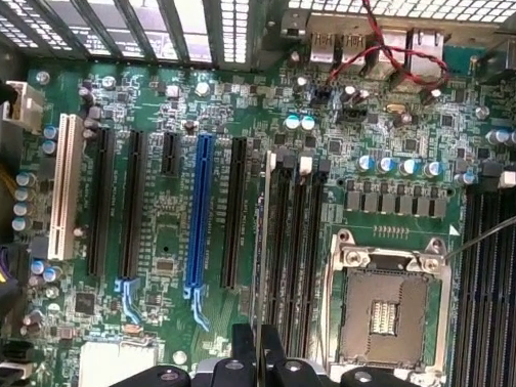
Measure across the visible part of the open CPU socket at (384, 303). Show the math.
Actual size ~ 6.4 cm
Opposite edges: (344, 300), (449, 309)
Apparent size = sqrt((449 - 344)**2 + (309 - 300)**2) = 105 px
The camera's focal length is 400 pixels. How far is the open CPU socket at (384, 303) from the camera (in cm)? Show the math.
Depth = focal length * actual size / apparent size = 400 * 6.4 / 105 = 24.4 cm
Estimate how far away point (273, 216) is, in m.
0.244
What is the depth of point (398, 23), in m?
0.211
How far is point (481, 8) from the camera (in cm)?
19.5
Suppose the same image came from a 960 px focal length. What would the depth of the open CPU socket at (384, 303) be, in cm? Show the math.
Depth = focal length * actual size / apparent size = 960 * 6.4 / 105 = 58.5 cm
